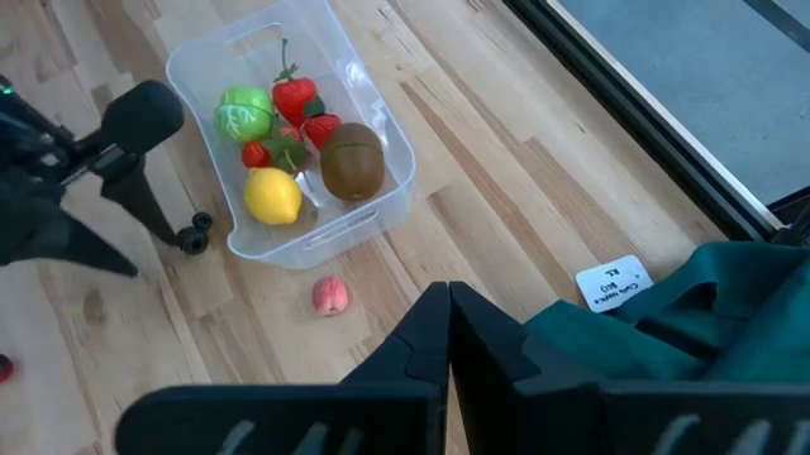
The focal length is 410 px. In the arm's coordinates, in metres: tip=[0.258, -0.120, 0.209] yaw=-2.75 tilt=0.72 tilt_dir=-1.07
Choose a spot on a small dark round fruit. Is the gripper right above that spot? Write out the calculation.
Small dark round fruit: at (194, 233)
Spot straight below the gripper: (446, 356)
Gap right in the picture ≈ -0.222 m
Gap up in the picture ≈ 0.104 m
Picture right, in the arm's axes = (cos(yaw), sin(yaw)) = (cos(-2.75), sin(-2.75)) = (-0.924, -0.382)
Picture up, in the arm's axes = (-sin(yaw), cos(yaw)) = (0.382, -0.924)
Move = gap right × picture right + gap up × picture up = -0.222 × (-0.924, -0.382) + 0.104 × (0.382, -0.924) = (0.245, -0.011) m
New position = tip + move = (0.258, -0.120) + (0.245, -0.011) = (0.503, -0.131) m
Length of the move = √(0.245² + (-0.011)²) = 0.245 m
Lined up (within 0.02 m)? 0.245 ≥ 0.02, so no
